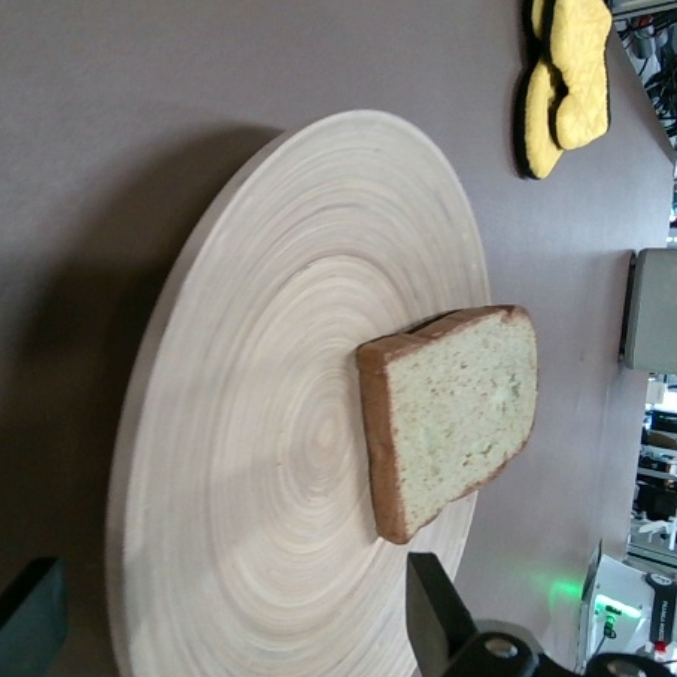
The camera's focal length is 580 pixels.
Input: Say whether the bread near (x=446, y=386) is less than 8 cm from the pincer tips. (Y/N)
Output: N
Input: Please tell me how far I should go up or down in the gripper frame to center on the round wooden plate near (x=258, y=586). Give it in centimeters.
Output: down 5 cm
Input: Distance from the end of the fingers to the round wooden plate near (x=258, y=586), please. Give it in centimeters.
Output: approximately 10 cm
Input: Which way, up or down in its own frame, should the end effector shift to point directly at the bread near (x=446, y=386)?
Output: up
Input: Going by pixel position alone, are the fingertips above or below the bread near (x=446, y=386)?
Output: below
